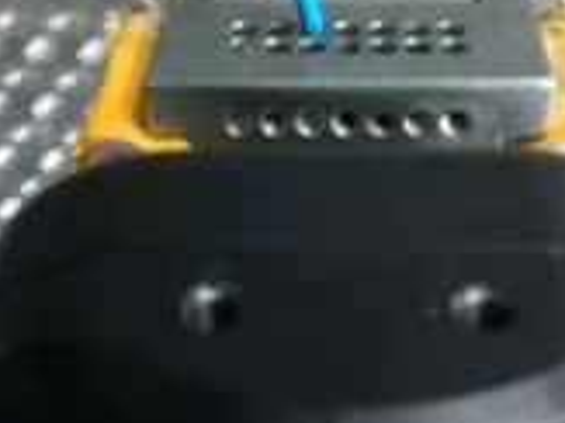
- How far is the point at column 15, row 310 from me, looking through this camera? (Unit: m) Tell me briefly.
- The point at column 15, row 310 lies at roughly 0.093 m from the camera.
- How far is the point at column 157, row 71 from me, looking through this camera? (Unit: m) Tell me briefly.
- The point at column 157, row 71 lies at roughly 0.143 m from the camera.
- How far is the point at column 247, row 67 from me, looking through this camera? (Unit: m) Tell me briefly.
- The point at column 247, row 67 lies at roughly 0.142 m from the camera.
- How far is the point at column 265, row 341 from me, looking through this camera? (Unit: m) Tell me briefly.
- The point at column 265, row 341 lies at roughly 0.086 m from the camera.
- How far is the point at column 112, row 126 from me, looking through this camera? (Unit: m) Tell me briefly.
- The point at column 112, row 126 lies at roughly 0.144 m from the camera.
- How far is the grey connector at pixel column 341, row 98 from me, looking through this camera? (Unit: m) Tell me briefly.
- The grey connector at pixel column 341, row 98 lies at roughly 0.139 m from the camera.
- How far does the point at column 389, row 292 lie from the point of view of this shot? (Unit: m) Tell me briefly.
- The camera is separated from the point at column 389, row 292 by 0.090 m.
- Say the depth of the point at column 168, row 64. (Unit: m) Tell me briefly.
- The point at column 168, row 64 appears at a camera distance of 0.144 m.
